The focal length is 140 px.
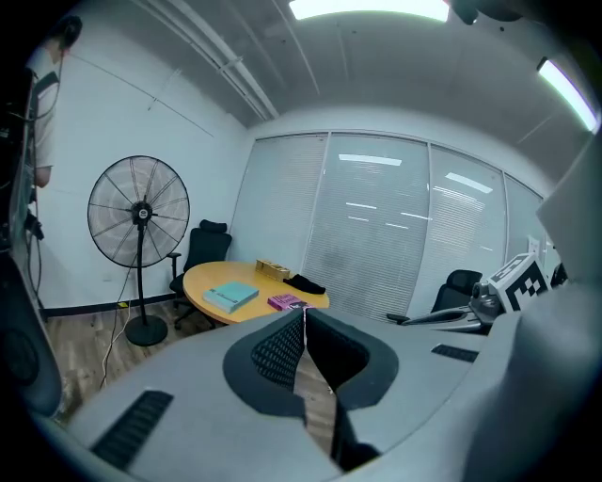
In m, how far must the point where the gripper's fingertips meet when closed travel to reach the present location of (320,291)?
0.92

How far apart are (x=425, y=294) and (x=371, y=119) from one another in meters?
1.84

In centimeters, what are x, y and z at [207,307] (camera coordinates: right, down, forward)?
(-40.6, 28.7, 50.9)

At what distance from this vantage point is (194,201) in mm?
1377

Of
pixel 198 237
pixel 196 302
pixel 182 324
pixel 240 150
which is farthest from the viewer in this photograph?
pixel 240 150

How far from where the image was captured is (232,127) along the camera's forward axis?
1.54 meters

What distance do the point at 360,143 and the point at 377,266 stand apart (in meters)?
1.23

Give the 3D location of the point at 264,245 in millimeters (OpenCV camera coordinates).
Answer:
(-418, 55, 1547)

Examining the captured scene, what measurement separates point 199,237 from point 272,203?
96.2 centimetres

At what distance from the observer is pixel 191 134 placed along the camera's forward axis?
3.618ft

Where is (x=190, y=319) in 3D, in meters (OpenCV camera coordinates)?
(-1.151, 0.818, 1.126)

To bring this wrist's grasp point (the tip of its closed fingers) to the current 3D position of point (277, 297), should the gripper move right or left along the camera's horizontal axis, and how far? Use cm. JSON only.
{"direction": "left", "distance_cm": 13.9}

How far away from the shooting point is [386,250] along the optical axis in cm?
113.2

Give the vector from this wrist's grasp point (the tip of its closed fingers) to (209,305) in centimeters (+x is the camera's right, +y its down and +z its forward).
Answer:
(-41.6, 23.3, 41.7)

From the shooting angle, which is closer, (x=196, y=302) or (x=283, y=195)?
(x=196, y=302)

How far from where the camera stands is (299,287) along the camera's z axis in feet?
3.29

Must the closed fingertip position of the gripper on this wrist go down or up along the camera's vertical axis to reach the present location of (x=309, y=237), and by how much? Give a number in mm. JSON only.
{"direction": "up", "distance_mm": 78}

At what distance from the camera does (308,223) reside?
1389 mm

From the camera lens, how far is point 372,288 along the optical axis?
115.2 cm

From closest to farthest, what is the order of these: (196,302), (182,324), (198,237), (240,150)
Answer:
(196,302)
(182,324)
(198,237)
(240,150)

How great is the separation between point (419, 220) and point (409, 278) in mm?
509

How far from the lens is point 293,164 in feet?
4.86

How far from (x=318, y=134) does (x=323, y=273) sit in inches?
60.08

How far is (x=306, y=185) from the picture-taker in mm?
1416

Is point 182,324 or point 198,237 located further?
point 198,237

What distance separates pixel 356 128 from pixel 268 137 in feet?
3.62

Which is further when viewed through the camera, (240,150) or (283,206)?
(240,150)
